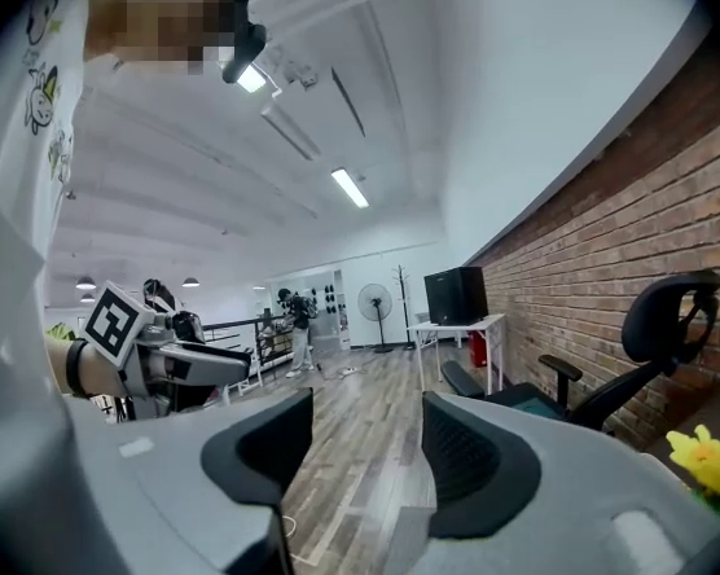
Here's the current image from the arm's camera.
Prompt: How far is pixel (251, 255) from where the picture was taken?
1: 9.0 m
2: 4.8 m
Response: 2

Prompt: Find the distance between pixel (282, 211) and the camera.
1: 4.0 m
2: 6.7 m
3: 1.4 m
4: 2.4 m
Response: 1

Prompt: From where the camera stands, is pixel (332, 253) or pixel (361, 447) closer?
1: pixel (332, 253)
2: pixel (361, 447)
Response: 2

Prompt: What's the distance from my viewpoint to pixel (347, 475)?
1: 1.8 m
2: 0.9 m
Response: 2

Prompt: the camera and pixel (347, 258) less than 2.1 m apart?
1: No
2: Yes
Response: 1

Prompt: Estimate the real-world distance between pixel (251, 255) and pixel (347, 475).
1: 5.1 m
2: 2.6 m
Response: 1

